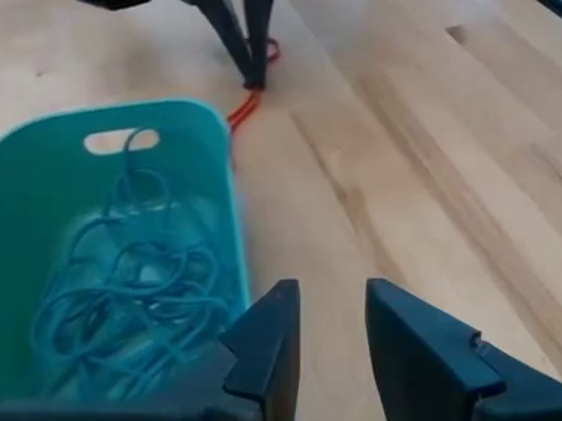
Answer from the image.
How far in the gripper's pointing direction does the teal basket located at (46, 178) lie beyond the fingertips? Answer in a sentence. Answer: The teal basket lies ahead of the gripper tips, along the gripper axis, by 12.3 centimetres.
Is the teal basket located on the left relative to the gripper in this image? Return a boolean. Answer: true
